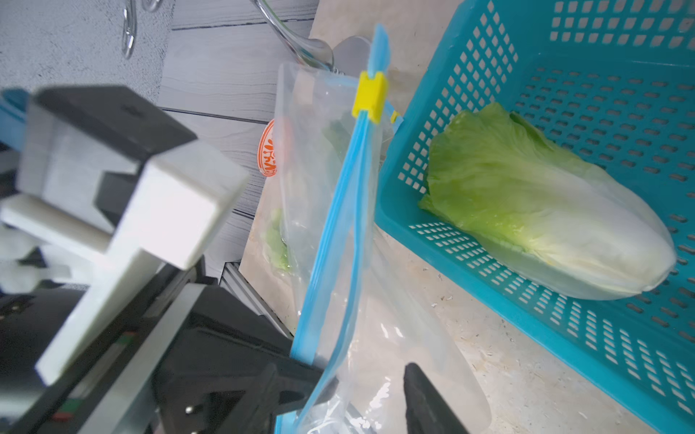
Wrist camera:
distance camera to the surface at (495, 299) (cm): 17.7
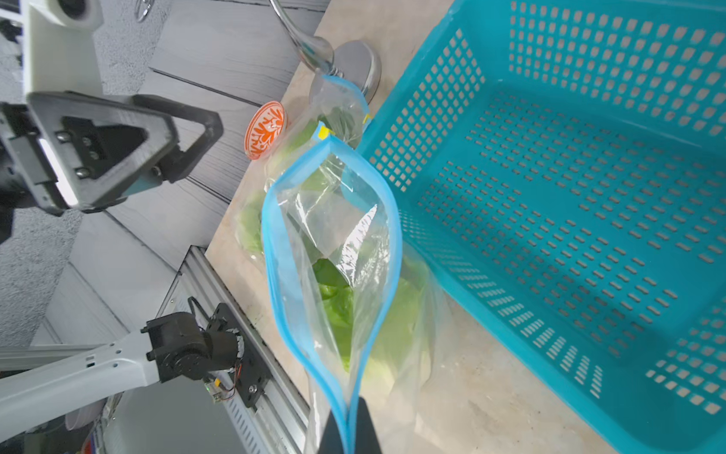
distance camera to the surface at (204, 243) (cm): 69.0
